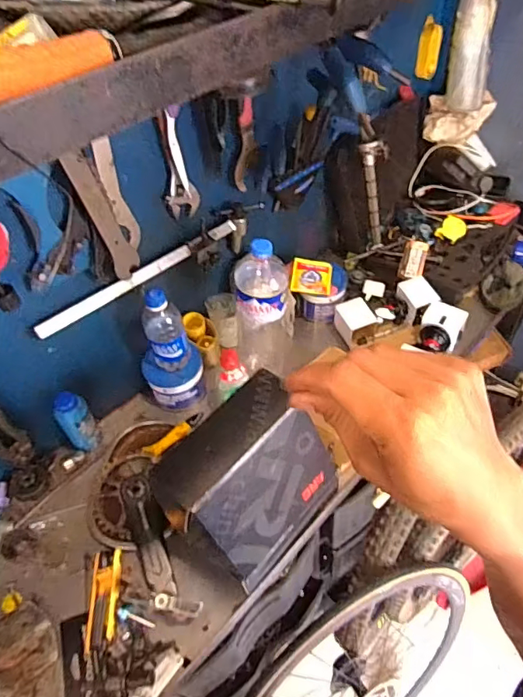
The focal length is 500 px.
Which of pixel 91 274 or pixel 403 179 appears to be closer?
pixel 91 274

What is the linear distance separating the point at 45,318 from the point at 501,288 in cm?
91.1

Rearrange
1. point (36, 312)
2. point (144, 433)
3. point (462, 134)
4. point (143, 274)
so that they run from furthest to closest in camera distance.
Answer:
1. point (462, 134)
2. point (144, 433)
3. point (143, 274)
4. point (36, 312)

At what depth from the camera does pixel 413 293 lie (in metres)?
0.99

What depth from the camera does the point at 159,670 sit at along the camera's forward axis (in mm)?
662

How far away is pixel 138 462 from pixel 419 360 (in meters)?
0.67

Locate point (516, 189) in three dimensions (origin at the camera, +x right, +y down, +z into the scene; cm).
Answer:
(64.5, -40.2, 121.0)

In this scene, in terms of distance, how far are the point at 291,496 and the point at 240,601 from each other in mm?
165

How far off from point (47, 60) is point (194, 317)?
587 mm

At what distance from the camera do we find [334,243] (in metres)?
1.17

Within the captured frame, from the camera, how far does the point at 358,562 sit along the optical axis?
103.9cm

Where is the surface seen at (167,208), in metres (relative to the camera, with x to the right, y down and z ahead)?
(-0.144, -0.218, 0.795)

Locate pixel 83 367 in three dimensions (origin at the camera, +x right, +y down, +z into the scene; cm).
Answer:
(-29.3, 3.1, 86.1)

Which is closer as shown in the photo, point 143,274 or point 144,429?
point 143,274

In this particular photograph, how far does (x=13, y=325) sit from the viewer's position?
0.71 meters

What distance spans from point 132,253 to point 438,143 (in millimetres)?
846

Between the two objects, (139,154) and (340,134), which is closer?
(139,154)

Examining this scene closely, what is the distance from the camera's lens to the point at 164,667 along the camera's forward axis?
2.189ft

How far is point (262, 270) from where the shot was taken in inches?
31.23

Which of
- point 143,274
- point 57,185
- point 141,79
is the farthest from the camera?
point 143,274

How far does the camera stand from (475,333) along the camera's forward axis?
1.00 m

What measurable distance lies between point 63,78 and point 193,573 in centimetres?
64.9

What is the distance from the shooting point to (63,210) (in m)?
0.67
